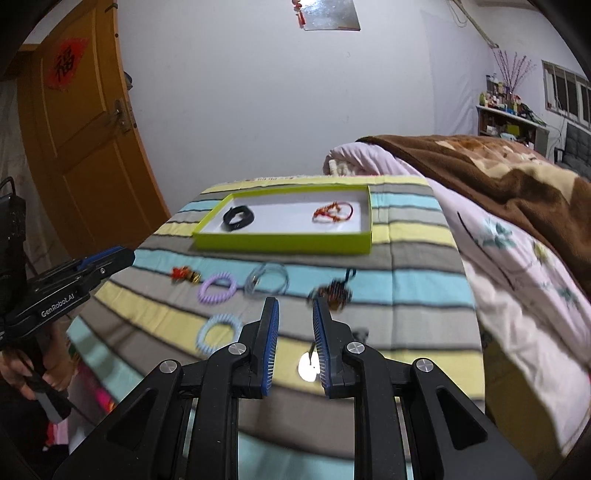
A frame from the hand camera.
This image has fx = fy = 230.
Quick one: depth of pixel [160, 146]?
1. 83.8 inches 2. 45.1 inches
2.
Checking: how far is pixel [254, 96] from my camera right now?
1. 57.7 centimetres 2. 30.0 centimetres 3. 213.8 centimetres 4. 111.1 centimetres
4.
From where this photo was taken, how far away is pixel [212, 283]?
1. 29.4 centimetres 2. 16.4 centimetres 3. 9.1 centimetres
1.
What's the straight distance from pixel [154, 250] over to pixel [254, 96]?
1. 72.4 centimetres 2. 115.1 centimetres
2.
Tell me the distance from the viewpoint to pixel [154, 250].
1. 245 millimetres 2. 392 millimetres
2.
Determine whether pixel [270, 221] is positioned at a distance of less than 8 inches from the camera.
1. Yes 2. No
2.
